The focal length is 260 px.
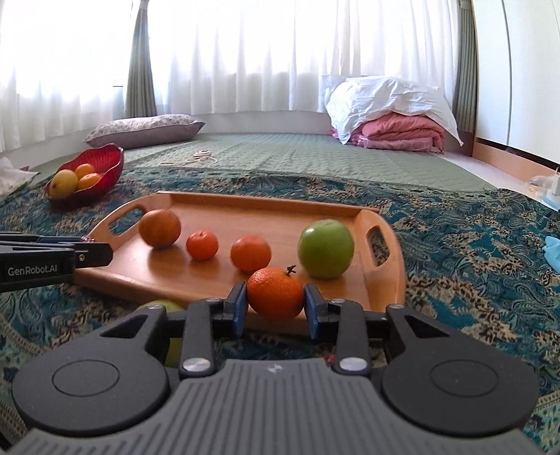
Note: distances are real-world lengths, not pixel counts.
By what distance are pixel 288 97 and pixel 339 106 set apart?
15.71 inches

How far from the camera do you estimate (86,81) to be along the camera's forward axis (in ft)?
3.625

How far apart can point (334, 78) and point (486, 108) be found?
981mm

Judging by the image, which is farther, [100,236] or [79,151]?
[79,151]

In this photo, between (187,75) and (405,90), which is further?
(187,75)

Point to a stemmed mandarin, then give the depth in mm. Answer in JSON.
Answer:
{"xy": [275, 292], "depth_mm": 124}

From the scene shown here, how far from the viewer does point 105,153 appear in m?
0.577

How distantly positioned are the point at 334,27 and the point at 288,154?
1.099 metres

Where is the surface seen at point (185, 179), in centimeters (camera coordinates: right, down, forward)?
(-22.9, -11.8, 62.2)

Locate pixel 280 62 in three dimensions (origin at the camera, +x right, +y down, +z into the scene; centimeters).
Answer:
(0.8, -105.4, 148.6)

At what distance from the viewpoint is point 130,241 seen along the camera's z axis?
1.060ft

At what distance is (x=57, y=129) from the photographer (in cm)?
98.6

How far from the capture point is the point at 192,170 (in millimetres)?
701

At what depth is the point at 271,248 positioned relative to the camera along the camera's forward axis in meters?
0.322

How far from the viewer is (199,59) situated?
151.6cm

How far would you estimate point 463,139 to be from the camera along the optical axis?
1.382 metres

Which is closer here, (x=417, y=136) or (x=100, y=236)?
(x=100, y=236)

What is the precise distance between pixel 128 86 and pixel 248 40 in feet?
2.827
